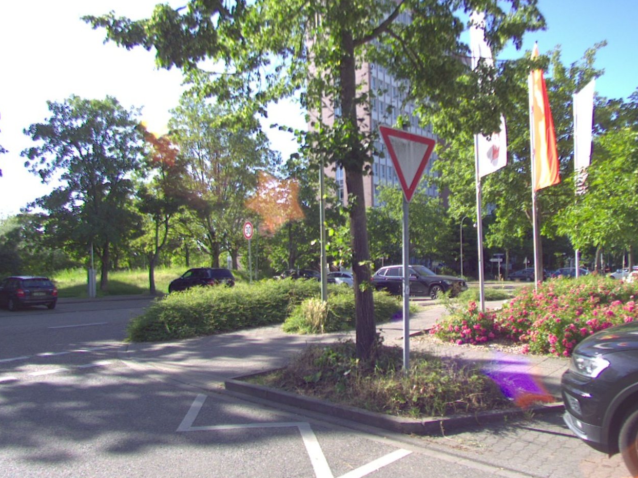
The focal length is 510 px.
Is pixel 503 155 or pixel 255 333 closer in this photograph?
pixel 503 155

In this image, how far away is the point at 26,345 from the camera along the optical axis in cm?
1080

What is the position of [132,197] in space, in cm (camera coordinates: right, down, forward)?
(-1210, -259, 3358)

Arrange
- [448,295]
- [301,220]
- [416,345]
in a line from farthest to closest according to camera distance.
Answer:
1. [301,220]
2. [448,295]
3. [416,345]

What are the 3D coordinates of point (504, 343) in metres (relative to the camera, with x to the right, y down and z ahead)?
(3.09, 1.69, 8.39)

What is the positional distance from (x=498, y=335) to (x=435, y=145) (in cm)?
462

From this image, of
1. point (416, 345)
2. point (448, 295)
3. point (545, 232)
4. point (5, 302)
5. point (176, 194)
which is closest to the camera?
point (416, 345)

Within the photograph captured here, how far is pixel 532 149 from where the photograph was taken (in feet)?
40.5

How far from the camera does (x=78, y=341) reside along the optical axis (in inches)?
452

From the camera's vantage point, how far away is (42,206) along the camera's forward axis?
29709 mm

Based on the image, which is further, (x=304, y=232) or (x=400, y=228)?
(x=400, y=228)

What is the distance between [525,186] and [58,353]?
15165mm

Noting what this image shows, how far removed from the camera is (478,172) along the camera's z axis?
21136 millimetres

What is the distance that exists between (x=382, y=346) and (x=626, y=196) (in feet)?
19.1

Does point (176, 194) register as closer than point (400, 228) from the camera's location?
Yes

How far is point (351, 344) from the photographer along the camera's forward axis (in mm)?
8930

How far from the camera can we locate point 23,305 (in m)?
20.8

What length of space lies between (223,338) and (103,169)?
930 inches

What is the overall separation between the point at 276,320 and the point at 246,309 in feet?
2.68

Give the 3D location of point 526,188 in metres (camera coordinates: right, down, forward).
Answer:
(7.37, -1.73, 18.14)

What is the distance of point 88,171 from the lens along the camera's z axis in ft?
100

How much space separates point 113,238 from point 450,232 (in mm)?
48894

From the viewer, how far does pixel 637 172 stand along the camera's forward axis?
973cm
